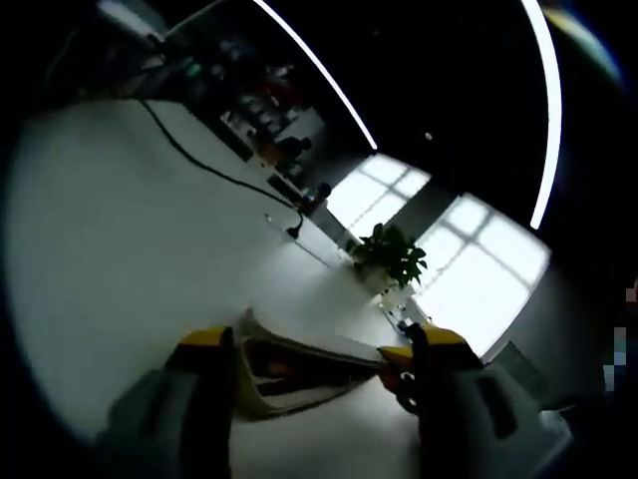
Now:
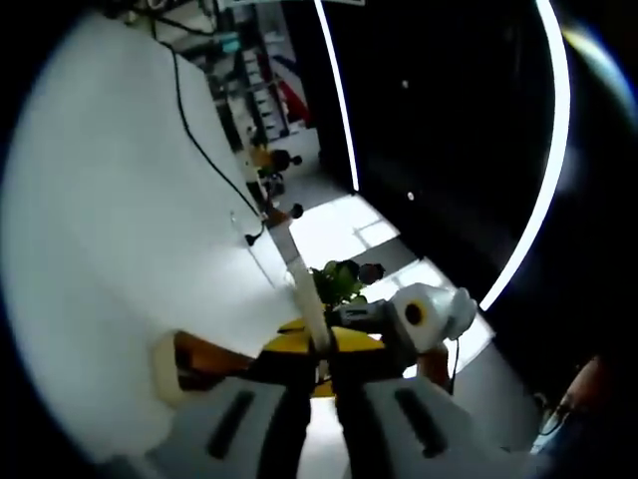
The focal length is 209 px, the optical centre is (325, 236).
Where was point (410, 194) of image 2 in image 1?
[427, 134]
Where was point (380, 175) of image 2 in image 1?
[391, 127]
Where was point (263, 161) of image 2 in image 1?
[276, 156]
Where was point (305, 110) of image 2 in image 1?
[292, 93]
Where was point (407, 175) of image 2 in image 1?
[417, 117]
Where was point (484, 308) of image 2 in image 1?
[535, 227]
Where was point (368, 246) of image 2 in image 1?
[407, 199]
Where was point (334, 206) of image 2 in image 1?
[360, 171]
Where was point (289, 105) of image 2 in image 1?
[277, 96]
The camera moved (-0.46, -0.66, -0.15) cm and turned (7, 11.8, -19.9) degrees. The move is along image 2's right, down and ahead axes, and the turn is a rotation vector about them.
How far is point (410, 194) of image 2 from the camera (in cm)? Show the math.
Same point in image 1: (427, 134)
Lens distortion: too large to triangulate
Depth by eye ~ 275.3 cm
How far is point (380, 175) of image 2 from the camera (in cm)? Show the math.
Same point in image 1: (391, 127)
Lens distortion: too large to triangulate
Depth by eye ~ 379.6 cm
